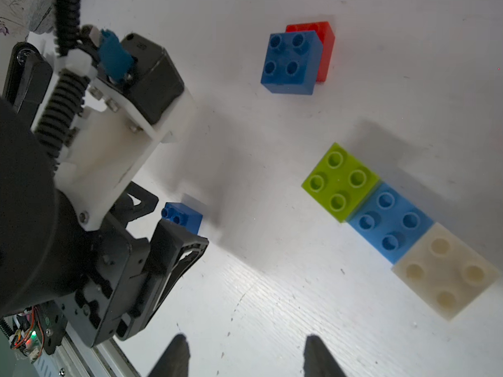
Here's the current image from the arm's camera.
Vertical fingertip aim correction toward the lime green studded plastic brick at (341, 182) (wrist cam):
up
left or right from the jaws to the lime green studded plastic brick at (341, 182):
right
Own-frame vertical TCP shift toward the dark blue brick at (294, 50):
up
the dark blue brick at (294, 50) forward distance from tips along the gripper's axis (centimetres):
13.2
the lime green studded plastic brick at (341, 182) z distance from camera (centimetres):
15.8
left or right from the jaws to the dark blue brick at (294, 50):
right
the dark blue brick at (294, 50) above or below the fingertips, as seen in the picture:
above
